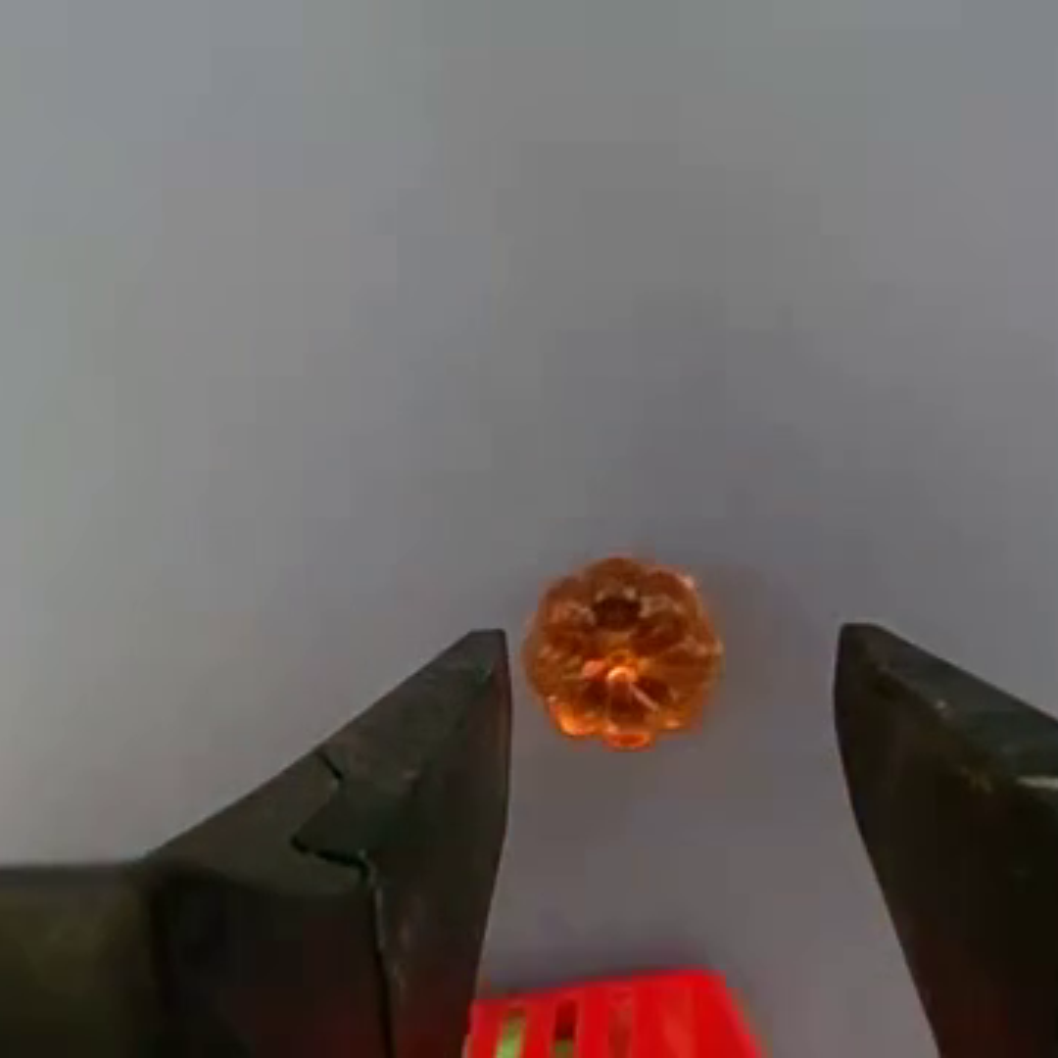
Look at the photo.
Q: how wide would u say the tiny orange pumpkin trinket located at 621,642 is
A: It's about 22 millimeters across.
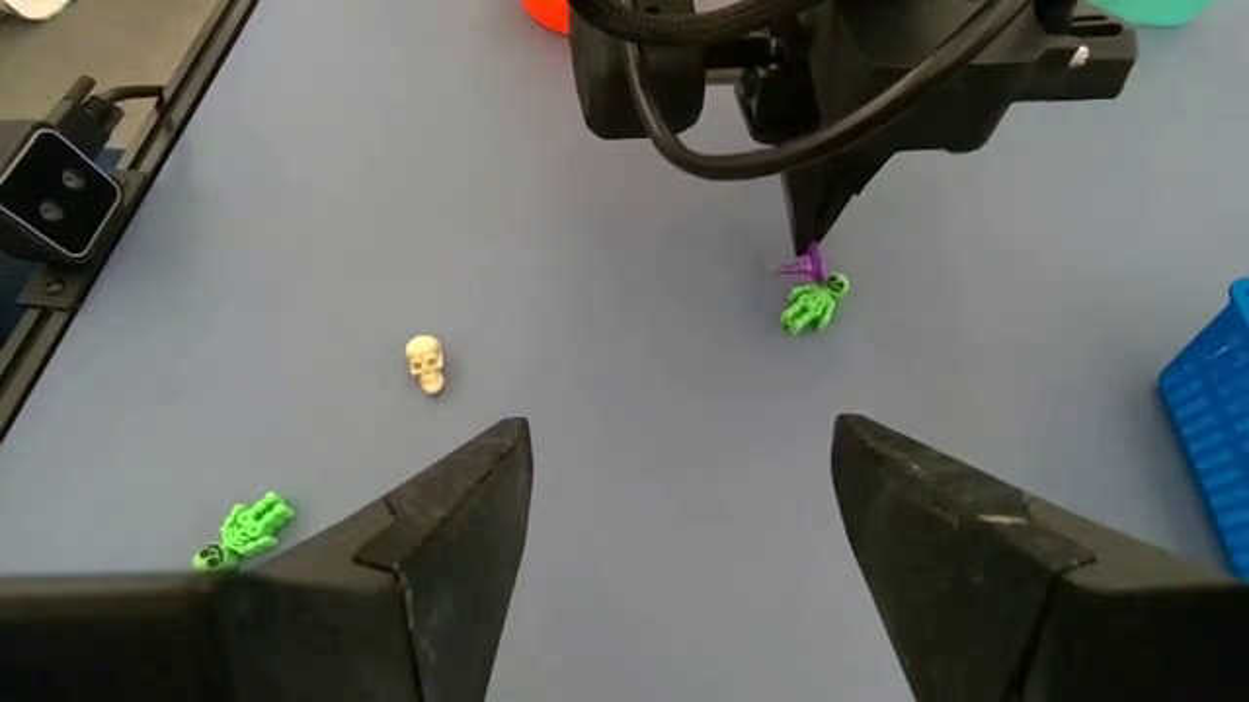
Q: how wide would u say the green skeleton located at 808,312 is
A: It's about 20 millimeters across.
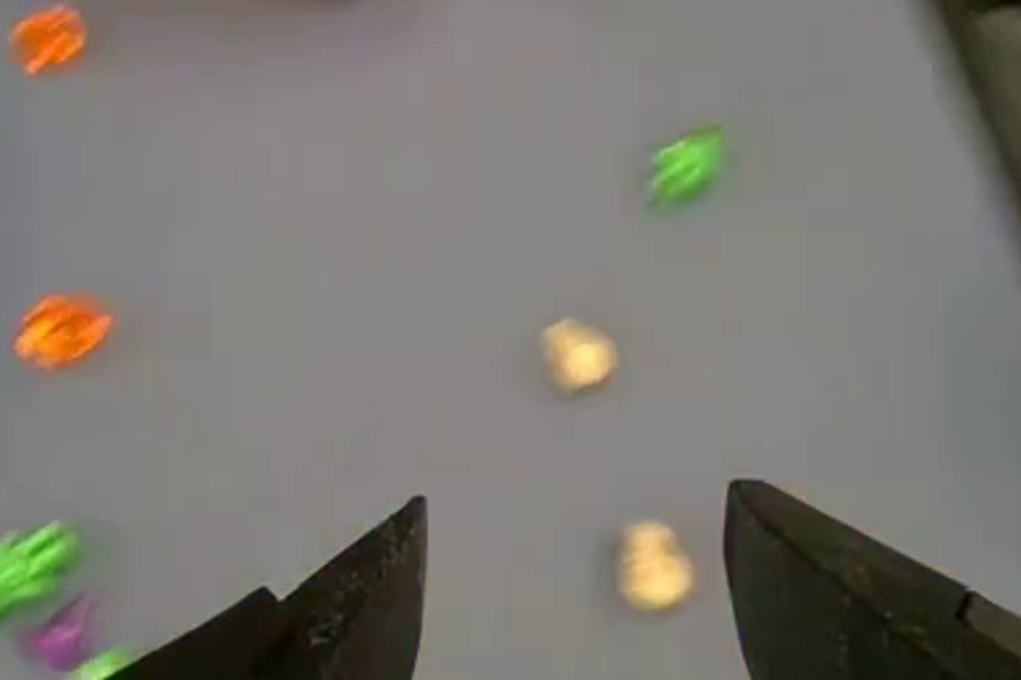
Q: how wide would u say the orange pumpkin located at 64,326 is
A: It's about 27 millimeters across.
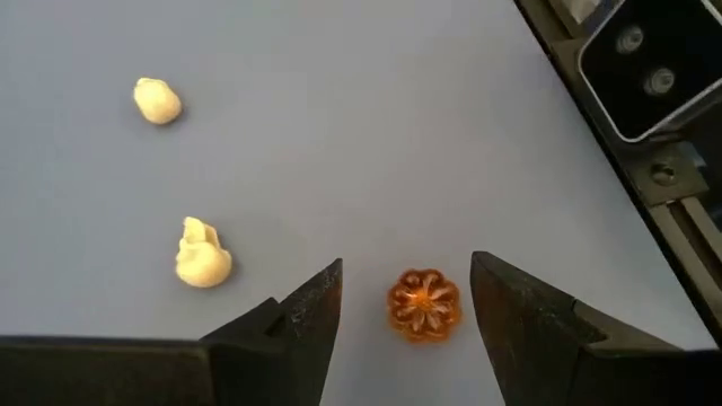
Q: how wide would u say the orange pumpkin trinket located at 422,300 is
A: It's about 22 millimeters across.
